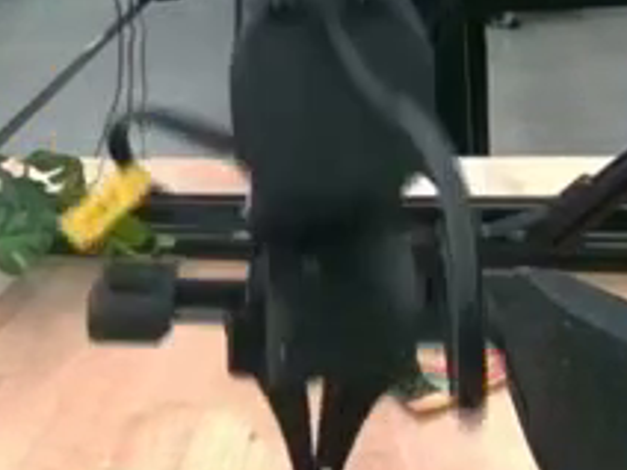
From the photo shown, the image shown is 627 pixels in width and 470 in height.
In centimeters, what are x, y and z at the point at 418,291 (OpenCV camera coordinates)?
(3.2, 1.7, 32.7)

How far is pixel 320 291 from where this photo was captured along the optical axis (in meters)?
0.316

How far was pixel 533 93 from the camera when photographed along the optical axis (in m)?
3.018

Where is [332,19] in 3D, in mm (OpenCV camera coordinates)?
(5, -61, 272)

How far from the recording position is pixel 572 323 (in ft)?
0.325

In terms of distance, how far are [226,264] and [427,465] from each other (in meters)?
0.251

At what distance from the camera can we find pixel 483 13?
1195 millimetres

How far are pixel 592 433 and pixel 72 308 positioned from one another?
63.9cm

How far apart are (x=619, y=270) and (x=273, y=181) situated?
47.1 cm

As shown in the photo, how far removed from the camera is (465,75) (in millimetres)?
1302

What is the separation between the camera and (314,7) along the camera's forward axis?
10.72 inches

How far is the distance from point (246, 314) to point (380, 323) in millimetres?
67

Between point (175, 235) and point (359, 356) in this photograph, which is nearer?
point (359, 356)

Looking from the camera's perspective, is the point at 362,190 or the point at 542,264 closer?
the point at 362,190

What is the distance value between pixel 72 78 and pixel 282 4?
12.112ft

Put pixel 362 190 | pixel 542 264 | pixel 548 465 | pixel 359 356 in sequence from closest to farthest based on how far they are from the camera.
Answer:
1. pixel 548 465
2. pixel 362 190
3. pixel 359 356
4. pixel 542 264

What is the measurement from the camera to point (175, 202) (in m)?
0.805

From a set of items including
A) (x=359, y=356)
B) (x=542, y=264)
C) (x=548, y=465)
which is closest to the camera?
(x=548, y=465)

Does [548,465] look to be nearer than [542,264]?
Yes

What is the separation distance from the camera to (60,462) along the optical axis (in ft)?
1.839

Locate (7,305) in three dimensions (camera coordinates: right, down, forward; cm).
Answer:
(-23.3, 5.6, 71.0)

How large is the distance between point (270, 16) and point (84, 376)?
1.359ft

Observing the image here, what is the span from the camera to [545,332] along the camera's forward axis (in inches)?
4.10
